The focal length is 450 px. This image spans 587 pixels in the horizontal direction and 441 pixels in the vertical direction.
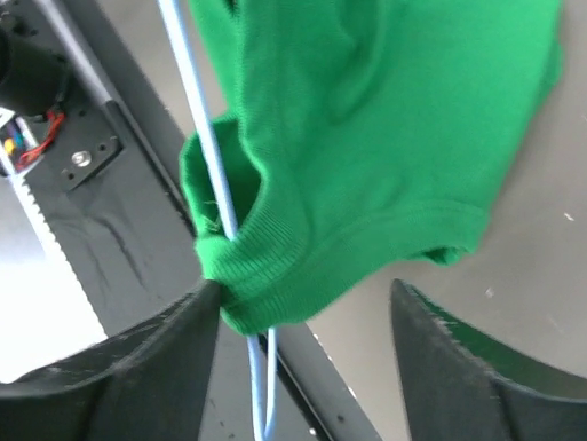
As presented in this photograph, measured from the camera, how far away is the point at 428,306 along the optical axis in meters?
0.116

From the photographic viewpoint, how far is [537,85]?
27.3 centimetres

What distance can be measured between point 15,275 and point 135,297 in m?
0.134

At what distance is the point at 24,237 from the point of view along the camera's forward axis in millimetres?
427

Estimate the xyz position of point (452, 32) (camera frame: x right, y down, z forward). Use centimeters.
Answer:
(10.3, -12.1, 28.6)

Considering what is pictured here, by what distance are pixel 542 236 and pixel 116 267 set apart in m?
0.337

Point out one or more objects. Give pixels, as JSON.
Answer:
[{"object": "hanger wire", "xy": [199, 119]}]

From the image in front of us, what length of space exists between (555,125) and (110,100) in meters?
0.363

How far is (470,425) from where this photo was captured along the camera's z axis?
7.1cm

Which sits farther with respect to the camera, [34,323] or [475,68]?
[34,323]

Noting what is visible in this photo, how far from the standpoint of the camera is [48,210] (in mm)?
419

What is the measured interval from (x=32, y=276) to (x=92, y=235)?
3.00 inches

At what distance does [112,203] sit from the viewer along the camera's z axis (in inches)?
15.73

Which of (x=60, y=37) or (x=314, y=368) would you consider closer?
(x=314, y=368)

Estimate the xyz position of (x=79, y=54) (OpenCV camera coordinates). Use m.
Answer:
(-0.196, -0.153, 0.422)

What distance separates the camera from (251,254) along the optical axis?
0.488ft

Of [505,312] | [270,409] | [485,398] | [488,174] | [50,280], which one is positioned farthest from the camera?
[50,280]

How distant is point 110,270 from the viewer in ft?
1.293
